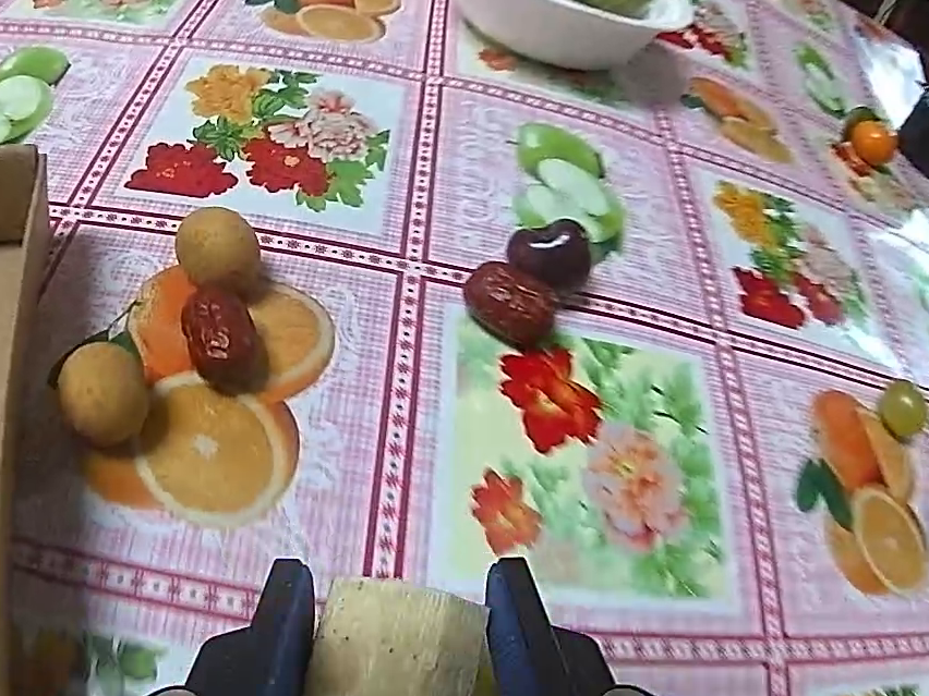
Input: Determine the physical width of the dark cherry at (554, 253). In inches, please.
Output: Roughly 1.1in
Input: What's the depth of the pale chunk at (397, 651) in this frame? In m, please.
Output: Roughly 0.101m
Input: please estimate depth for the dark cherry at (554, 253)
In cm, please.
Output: Roughly 21.4cm
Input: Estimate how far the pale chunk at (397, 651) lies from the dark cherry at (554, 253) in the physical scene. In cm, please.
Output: Roughly 15.2cm
